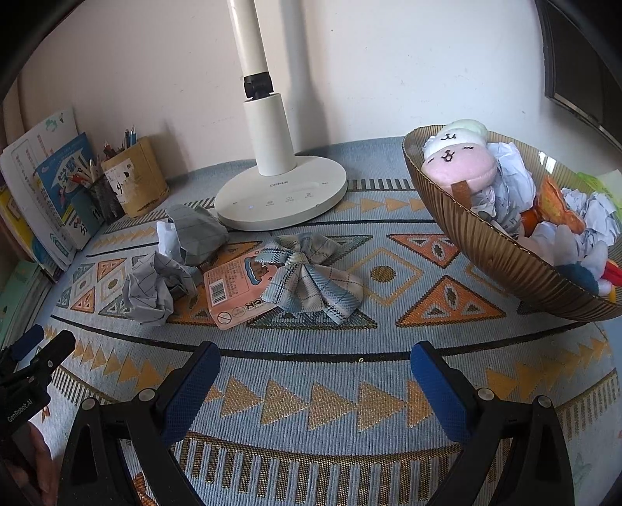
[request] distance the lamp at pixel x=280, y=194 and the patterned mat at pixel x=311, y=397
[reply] The distance separating the lamp at pixel x=280, y=194 and the patterned mat at pixel x=311, y=397 is roughly 192mm.
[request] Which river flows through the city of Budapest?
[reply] The Danube flows through Budapest.
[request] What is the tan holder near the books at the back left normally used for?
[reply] It is normally used for keeping pens and pencils together.
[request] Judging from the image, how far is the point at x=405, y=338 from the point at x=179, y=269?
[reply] The point at x=179, y=269 lies at a distance from the point at x=405, y=338 of about 165mm.
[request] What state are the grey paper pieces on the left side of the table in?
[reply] They are crumpled up.
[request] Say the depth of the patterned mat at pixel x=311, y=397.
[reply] The range from the camera to the patterned mat at pixel x=311, y=397 is 119mm.
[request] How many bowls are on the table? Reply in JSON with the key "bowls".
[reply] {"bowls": 1}
